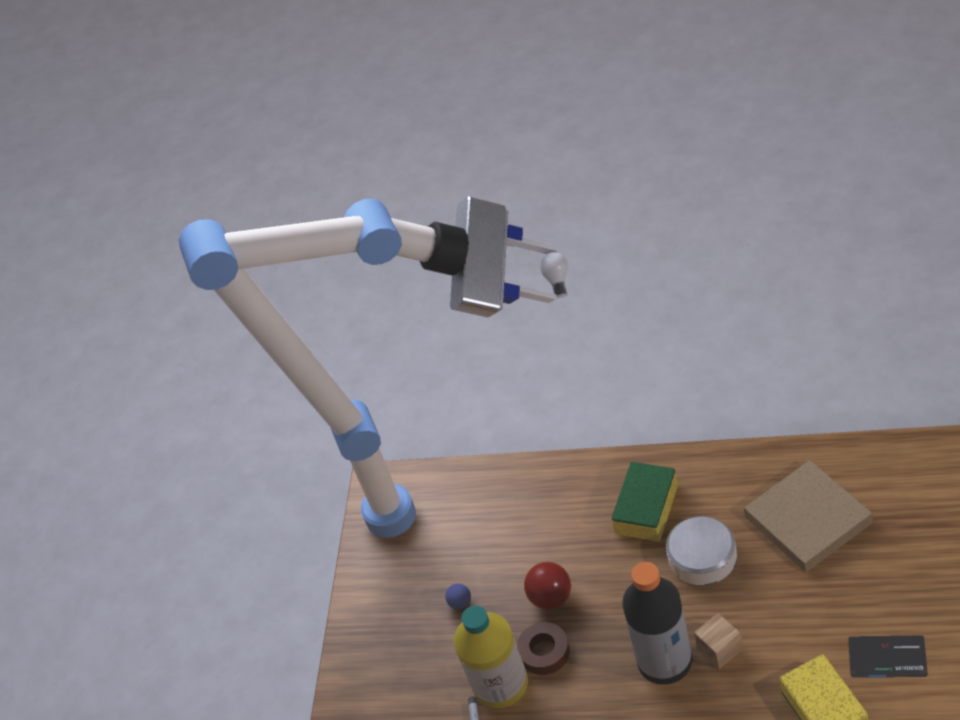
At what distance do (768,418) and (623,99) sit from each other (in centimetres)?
111.5

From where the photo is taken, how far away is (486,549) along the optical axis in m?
1.98

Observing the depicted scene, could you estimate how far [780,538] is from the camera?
6.149 ft

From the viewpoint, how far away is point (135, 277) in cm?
381.6

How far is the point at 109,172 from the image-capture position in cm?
412.2

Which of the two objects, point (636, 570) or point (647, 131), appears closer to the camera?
point (636, 570)

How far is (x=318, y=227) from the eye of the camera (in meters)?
1.70

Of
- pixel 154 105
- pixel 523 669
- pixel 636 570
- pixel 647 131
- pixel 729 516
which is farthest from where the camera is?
pixel 154 105

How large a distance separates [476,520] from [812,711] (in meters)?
0.52

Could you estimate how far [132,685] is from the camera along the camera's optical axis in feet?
9.88

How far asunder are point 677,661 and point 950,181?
2.03m

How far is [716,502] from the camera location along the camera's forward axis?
76.97 inches

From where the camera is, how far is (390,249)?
68.46 inches

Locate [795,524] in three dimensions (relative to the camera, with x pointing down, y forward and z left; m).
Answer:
(0.203, 1.883, -0.390)

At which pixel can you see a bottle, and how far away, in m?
(490, 658), 1.746 m

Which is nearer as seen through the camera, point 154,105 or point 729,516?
point 729,516

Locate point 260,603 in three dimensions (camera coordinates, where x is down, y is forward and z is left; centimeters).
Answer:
(49.2, 307.8, 44.4)

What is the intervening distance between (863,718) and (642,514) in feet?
1.25
